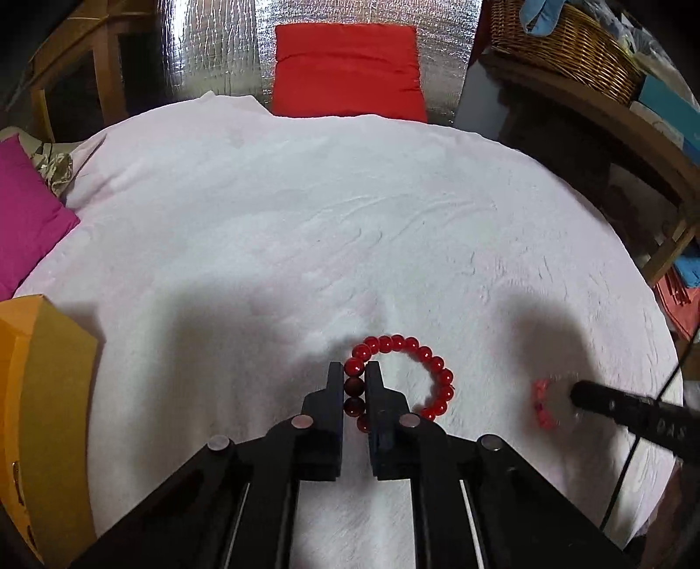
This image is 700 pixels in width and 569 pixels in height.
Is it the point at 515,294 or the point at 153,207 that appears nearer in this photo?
the point at 515,294

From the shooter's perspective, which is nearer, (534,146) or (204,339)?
(204,339)

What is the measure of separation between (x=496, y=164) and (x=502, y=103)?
0.666m

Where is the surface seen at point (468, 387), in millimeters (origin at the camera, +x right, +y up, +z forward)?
(69, -51, 141)

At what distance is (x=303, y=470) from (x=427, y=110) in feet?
3.226

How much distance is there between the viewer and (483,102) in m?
0.684

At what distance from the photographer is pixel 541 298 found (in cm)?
18.7

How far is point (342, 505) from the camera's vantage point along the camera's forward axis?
102 mm

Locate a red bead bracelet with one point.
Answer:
(420, 363)

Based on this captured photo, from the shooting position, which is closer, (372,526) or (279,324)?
(372,526)

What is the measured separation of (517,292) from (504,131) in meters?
0.982

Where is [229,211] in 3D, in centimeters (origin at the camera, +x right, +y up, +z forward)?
(-11.3, 8.4, 22.5)

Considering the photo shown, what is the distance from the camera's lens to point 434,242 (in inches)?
8.31

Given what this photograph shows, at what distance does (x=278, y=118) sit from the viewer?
0.401 metres

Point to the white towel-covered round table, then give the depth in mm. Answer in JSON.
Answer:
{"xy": [306, 228], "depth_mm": 211}

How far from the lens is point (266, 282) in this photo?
0.177 meters

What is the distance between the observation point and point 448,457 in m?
0.061

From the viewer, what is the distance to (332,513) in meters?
0.099

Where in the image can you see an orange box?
[40, 394]

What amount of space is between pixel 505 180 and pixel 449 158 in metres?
0.092

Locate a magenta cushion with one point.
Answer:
[26,219]

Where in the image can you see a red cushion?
(346, 66)

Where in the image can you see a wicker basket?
(565, 44)
